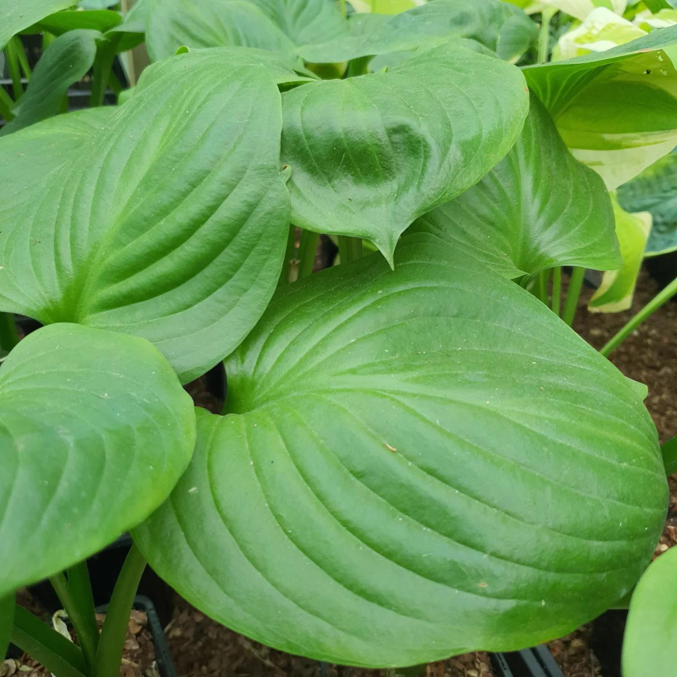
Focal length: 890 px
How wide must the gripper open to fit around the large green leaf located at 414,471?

The estimated width of the large green leaf located at 414,471 is 0.154 m.

